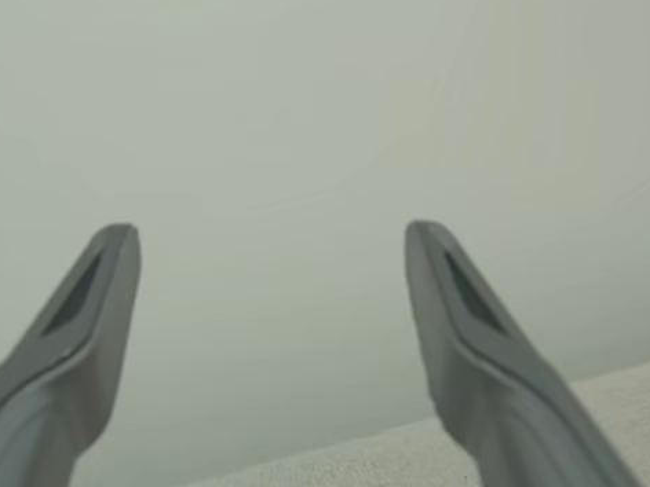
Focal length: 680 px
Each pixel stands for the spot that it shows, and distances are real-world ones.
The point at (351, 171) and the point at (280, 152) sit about 7 cm from each other.
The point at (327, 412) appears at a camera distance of 71 cm.
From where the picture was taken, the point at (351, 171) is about 63 cm away.
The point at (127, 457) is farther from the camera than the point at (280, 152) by 9 cm.
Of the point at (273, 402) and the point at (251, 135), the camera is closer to the point at (251, 135).
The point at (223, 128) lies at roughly 59 cm from the camera.
